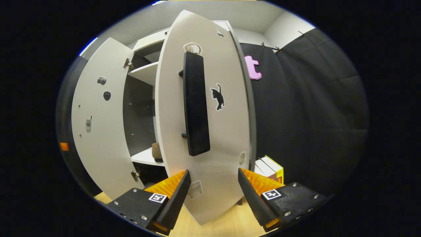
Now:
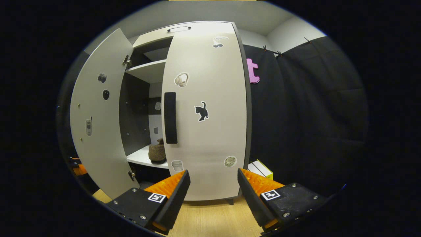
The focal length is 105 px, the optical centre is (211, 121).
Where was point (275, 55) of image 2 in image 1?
[274, 51]
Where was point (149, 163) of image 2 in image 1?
[153, 162]
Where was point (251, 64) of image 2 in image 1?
[250, 61]
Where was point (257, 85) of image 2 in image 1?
[259, 81]
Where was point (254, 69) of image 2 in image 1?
[255, 65]
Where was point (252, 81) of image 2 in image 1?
[254, 78]
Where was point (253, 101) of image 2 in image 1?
[257, 97]
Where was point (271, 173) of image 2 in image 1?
[281, 168]
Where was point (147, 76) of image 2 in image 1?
[149, 78]
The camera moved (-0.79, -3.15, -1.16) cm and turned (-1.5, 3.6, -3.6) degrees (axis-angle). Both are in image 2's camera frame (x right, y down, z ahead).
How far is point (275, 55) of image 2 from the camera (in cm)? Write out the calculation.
Match in image 1: (274, 51)
Lens distortion: too large to triangulate
Depth ≈ 81.0 cm
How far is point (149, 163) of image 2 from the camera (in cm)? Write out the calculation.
Match in image 1: (153, 162)
Lens distortion: too large to triangulate
Depth ≈ 33.0 cm
